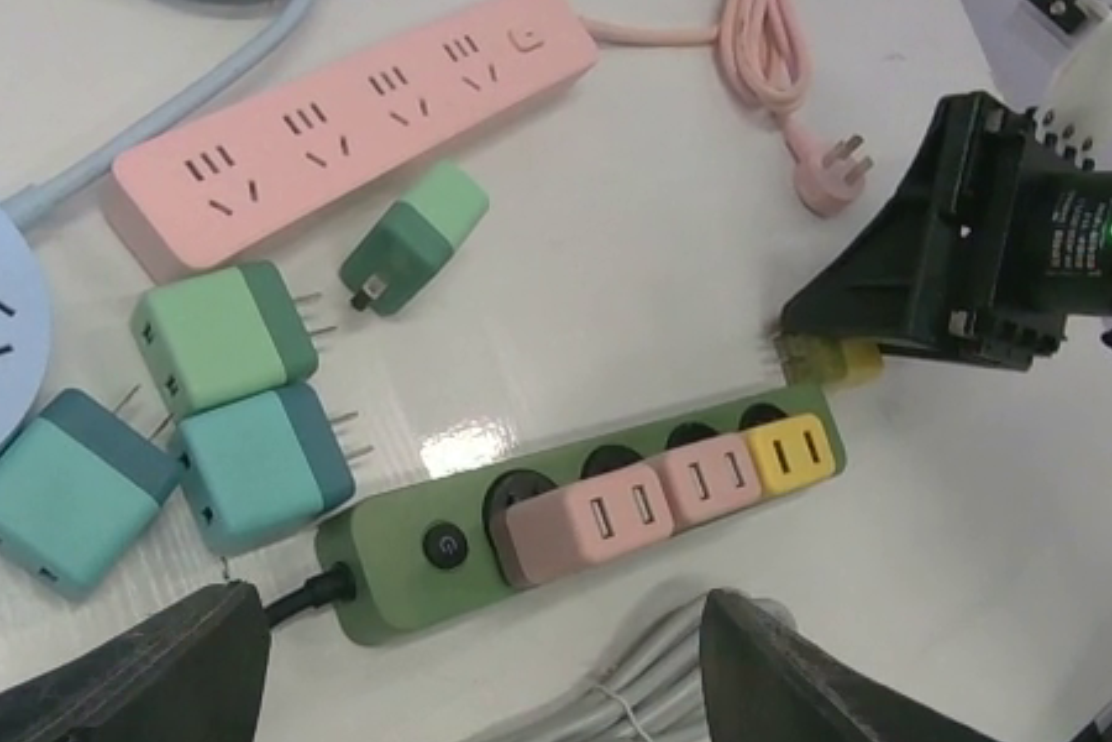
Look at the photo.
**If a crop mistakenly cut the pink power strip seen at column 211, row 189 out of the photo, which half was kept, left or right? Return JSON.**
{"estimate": "right"}

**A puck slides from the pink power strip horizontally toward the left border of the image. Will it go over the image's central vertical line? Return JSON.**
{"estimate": "no"}

